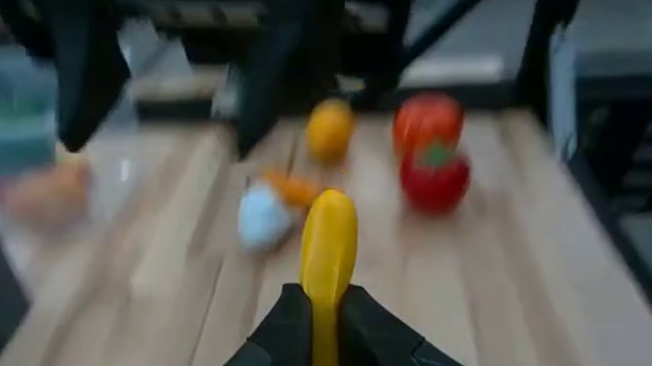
**Question:** Leaving out the nearer of the orange fruit at (332, 117) and the yellow banana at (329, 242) to the camera, is the orange fruit at (332, 117) the one left?
**Answer:** yes

**Question:** Is the yellow banana's pixel column index in the image lower than the tomato at (434, 164)'s?
**Answer:** yes

**Question:** If I poke the right side of the tomato at (434, 164), as seen in the image, does it move closer to the yellow banana?
**Answer:** yes

**Question:** If two balls were rolled at equal speed straight from the camera, one to the yellow banana and one to the tomato at (434, 164), which object would be hit later, the tomato at (434, 164) or the yellow banana?
**Answer:** the tomato

